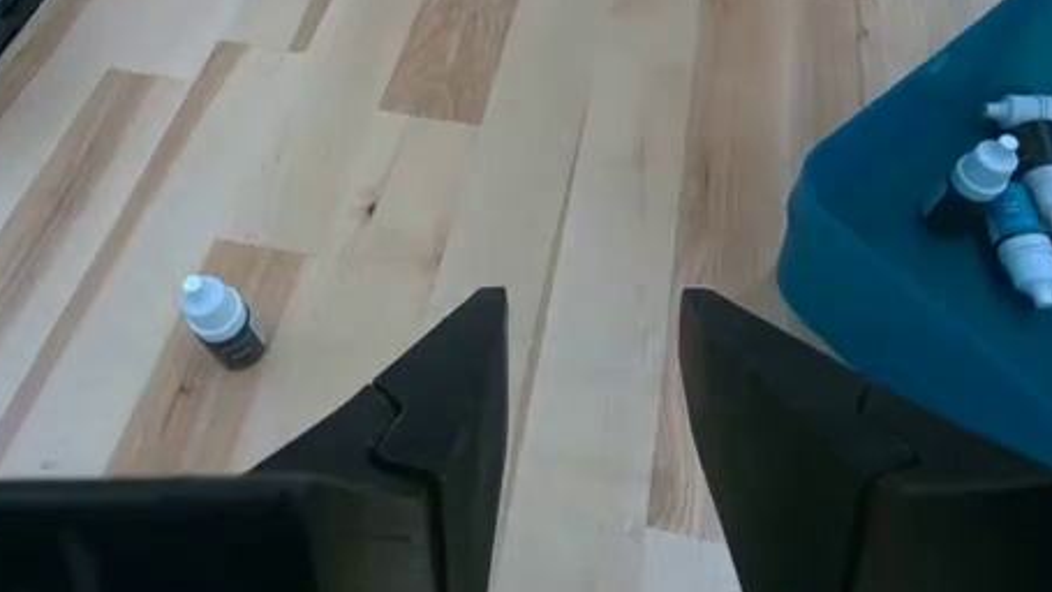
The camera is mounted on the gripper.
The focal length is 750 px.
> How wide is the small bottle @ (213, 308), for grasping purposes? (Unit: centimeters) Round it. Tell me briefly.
To grasp the small bottle @ (213, 308), the gripper must open about 2 centimeters.
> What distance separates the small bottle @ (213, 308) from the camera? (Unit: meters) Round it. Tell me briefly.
The distance from the camera to the small bottle @ (213, 308) is 0.24 meters.
